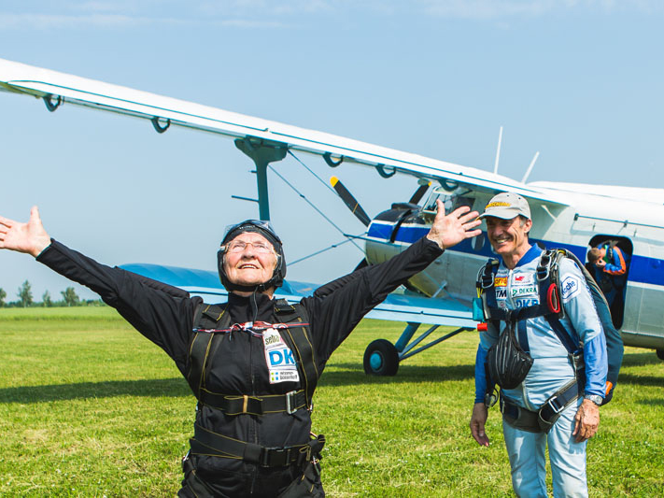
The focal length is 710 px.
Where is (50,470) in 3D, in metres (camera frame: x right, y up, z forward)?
(-2.41, -1.90, 6.03)

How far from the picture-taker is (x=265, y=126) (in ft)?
34.7

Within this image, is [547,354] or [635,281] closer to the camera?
[547,354]

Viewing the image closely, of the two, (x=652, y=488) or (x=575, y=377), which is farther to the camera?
(x=652, y=488)

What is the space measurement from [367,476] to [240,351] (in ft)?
10.7

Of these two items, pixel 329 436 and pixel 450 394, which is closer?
pixel 329 436

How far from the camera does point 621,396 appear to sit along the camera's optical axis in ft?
31.8

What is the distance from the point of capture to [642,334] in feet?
34.4

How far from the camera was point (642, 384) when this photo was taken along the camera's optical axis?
37.6 feet

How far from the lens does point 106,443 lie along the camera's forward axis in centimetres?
694

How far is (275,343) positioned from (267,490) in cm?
57

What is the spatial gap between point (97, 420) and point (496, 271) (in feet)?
18.8

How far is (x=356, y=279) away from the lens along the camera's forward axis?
3.21 meters

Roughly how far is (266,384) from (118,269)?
82 centimetres

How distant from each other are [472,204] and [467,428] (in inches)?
225

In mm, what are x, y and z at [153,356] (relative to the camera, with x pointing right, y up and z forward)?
(-4224, -2544, 16688)

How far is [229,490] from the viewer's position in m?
2.78

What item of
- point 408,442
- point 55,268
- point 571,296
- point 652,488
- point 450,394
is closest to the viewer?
point 55,268

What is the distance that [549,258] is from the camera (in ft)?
12.7

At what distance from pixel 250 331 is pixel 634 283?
8795 mm

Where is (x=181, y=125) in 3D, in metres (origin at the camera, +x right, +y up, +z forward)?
(-2.18, 1.79, 10.21)

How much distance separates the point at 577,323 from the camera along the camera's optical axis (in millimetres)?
3701

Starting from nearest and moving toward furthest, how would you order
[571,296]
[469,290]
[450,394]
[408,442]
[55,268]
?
[55,268] → [571,296] → [408,442] → [450,394] → [469,290]
